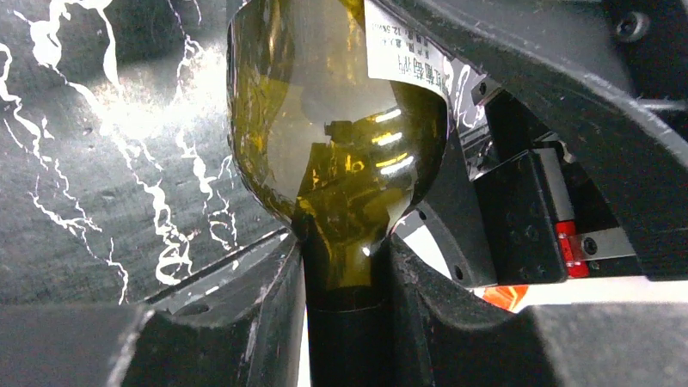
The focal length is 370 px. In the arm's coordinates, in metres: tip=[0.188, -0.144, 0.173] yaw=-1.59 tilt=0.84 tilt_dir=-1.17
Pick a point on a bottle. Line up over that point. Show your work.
Bottle: pixel (338, 132)
Where the gripper would land: (177, 120)
Gap right in the picture ≈ -0.020 m (measured parallel to the ground, though from here the point appears right of the landing spot)
Gap up in the picture ≈ 0.054 m (measured parallel to the ground, though from here the point appears below the landing spot)
Picture right, in the arm's axes = (cos(yaw), sin(yaw)) = (cos(-1.59), sin(-1.59)) = (-0.019, -1.000)
Picture up, in the arm's axes = (-sin(yaw), cos(yaw)) = (1.000, -0.019)
Move = gap right · picture right + gap up · picture up = -0.020 · (-0.019, -1.000) + 0.054 · (1.000, -0.019) = (0.054, 0.019) m
Target = tip + move = (0.188, -0.144) + (0.054, 0.019) = (0.242, -0.125) m
Distance to move = √(0.054² + 0.019²) = 0.057 m
Lined up already (within 0.02 m)? 0.057 ≥ 0.02, so no
